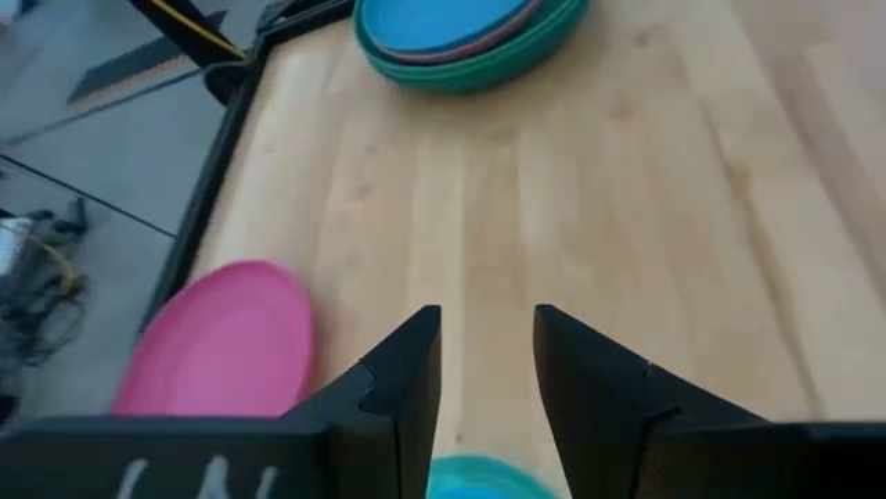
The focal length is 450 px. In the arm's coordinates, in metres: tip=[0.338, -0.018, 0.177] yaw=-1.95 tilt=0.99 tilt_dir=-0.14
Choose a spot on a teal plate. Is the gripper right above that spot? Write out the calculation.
Teal plate: at (478, 477)
Where the gripper would land: (577, 461)
Error right in the picture ≈ -0.058 m
Error up in the picture ≈ -0.005 m
Picture right, in the arm's axes = (cos(yaw), sin(yaw)) = (cos(-1.95), sin(-1.95)) = (-0.370, -0.929)
Picture up, in the arm's axes = (-sin(yaw), cos(yaw)) = (0.929, -0.370)
Move = error right * picture right + error up * picture up = -0.058 * (-0.370, -0.929) + (-0.005) * (0.929, -0.370) = (0.017, 0.056) m
Goal = tip + move = (0.338, -0.018) + (0.017, 0.056) = (0.355, 0.038) m
Distance to move = sqrt(0.017^2 + 0.056^2) = 0.059 m
Lined up (within 0.02 m)? 0.059 >= 0.02, so no
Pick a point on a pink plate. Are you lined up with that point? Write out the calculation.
Pink plate: at (223, 352)
Where the gripper would land: (577, 461)
Error right in the picture ≈ -0.282 m
Error up in the picture ≈ 0.104 m
Picture right, in the arm's axes = (cos(yaw), sin(yaw)) = (cos(-1.95), sin(-1.95)) = (-0.370, -0.929)
Picture up, in the arm's axes = (-sin(yaw), cos(yaw)) = (0.929, -0.370)
Move = error right * picture right + error up * picture up = -0.282 * (-0.370, -0.929) + 0.104 * (0.929, -0.370) = (0.201, 0.223) m
Goal = tip + move = (0.338, -0.018) + (0.201, 0.223) = (0.539, 0.205) m
Distance to move = sqrt(0.201^2 + 0.223^2) = 0.300 m
Lined up (within 0.02 m)? 0.300 >= 0.02, so no
